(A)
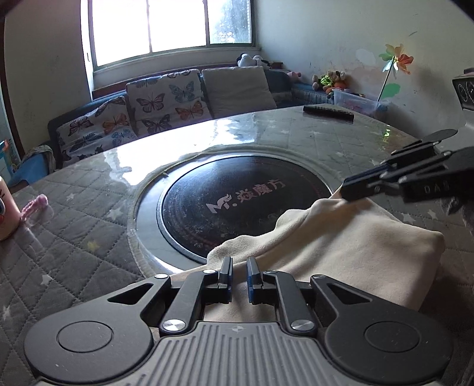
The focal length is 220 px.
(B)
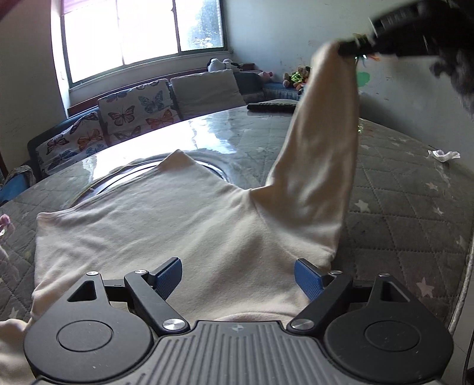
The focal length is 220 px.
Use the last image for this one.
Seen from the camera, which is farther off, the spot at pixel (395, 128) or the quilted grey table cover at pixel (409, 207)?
The spot at pixel (395, 128).
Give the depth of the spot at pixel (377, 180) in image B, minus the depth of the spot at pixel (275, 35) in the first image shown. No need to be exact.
-71 inches.
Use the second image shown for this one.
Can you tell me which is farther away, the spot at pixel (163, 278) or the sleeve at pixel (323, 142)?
The sleeve at pixel (323, 142).
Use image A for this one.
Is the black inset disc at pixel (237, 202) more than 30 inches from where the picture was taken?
No.
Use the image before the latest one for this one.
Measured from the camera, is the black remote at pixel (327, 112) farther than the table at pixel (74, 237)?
Yes.
